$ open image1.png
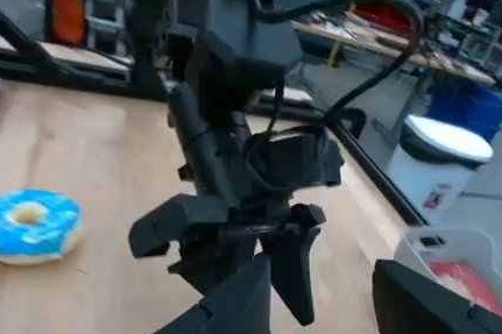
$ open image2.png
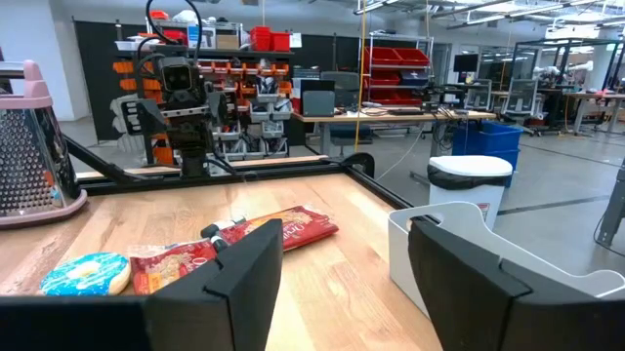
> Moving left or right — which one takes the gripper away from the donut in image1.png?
right
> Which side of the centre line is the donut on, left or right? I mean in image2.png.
left
